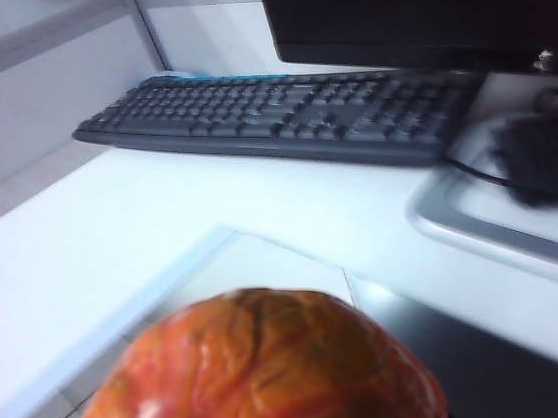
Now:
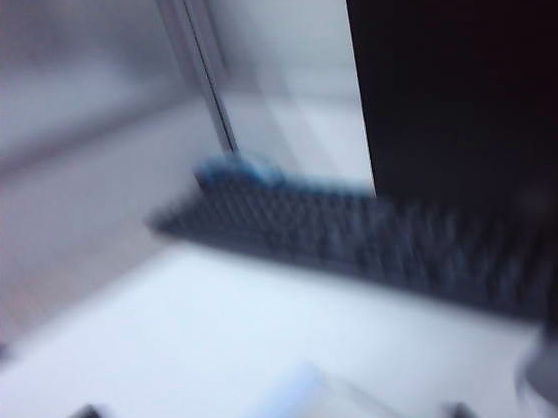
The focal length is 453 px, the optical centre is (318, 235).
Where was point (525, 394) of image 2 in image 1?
[415, 222]
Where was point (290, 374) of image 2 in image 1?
[208, 239]
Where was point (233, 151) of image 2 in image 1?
[163, 62]
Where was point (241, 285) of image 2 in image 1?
[165, 175]
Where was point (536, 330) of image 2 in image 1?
[433, 173]
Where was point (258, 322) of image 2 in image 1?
[180, 202]
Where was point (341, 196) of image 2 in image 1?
[262, 82]
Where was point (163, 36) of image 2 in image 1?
out of view
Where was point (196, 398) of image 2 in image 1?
[119, 269]
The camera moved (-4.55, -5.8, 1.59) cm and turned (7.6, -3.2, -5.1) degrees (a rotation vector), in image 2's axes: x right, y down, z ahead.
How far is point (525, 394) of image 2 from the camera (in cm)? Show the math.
In image 1: (415, 222)
Lens distortion: small
With the camera's turn undone = (415, 222) rotated by (-7.6, 3.2, 5.1) degrees = (441, 292)
Parallax in y = 292 - 394 = -102 px
Pixels from centre = 292 - 235 = 57 px
Depth = (focal length × move down - pixels from centre × move ahead) / parallax = (453 × (-5.8) - 57 × 1.59) / (-102) = (-2627.4 - 90.63) / (-102) = -2718.03 / (-102) = 26.6 cm
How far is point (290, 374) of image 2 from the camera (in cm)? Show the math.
In image 1: (208, 239)
Lens distortion: small
With the camera's turn undone = (208, 239) rotated by (-7.6, 3.2, 5.1) degrees = (231, 290)
Parallax in y = 290 - 374 = -84 px
Pixels from centre = 290 - 235 = 55 px
Depth = (focal length × move down - pixels from centre × move ahead) / parallax = (453 × (-5.8) - 55 × 1.59) / (-84) = (-2627.4 - 87.45) / (-84) = -2714.85 / (-84) = 32.3 cm
